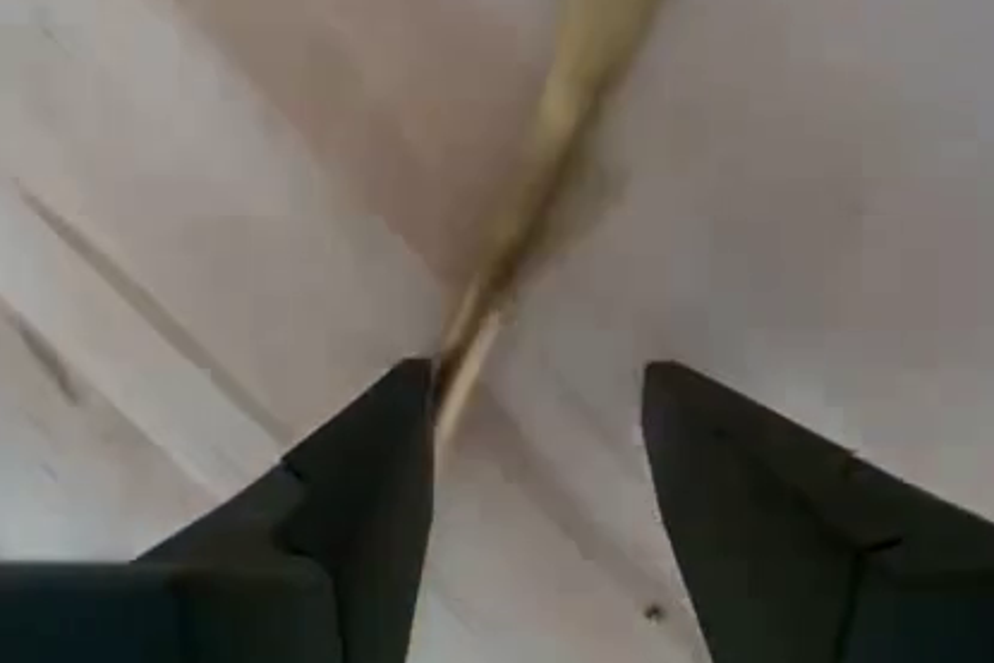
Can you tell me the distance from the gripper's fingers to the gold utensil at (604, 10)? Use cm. 5.2 centimetres
